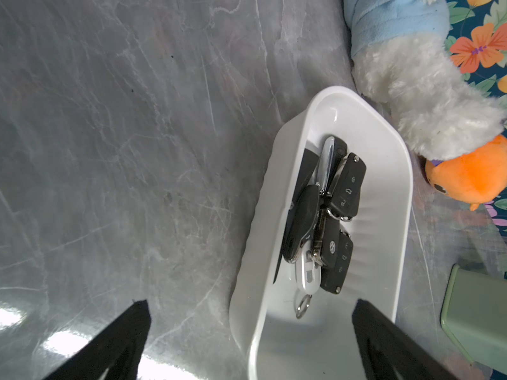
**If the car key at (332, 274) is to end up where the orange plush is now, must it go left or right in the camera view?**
right

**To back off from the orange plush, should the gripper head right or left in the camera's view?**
left

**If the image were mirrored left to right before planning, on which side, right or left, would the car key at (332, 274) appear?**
left

